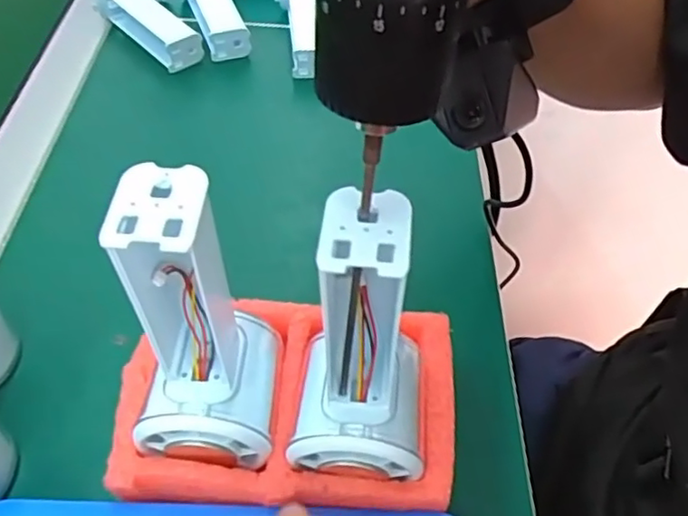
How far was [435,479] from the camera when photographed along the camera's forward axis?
0.255 m

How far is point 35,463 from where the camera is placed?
0.297m

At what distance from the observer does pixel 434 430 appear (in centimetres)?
26.7

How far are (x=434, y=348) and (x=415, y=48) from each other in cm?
18.5

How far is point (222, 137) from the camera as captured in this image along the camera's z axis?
0.458 meters

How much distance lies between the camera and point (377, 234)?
0.179m

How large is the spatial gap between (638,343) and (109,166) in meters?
0.378

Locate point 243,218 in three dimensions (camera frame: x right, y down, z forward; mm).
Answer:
(-66, -26, 410)

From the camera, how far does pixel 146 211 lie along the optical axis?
0.584ft

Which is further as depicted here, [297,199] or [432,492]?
[297,199]

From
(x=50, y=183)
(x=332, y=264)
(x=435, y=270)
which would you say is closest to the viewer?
(x=332, y=264)

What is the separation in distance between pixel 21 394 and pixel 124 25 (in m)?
0.335

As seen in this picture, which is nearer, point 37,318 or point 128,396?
point 128,396

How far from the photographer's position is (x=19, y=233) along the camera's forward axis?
378 mm

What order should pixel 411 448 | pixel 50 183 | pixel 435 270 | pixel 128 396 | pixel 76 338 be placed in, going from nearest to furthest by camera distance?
1. pixel 411 448
2. pixel 128 396
3. pixel 435 270
4. pixel 76 338
5. pixel 50 183

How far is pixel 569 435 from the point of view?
39.6cm

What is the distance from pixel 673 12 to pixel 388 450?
224 millimetres

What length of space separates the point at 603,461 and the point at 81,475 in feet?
0.932

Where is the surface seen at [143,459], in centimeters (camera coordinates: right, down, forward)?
(-8.2, 8.2, 25.5)

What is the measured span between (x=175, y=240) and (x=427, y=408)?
151 millimetres

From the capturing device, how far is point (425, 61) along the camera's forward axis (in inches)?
5.26

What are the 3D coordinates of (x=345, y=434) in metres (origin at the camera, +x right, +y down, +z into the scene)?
(0.001, 0.068, 0.240)

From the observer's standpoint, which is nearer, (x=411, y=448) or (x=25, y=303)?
(x=411, y=448)
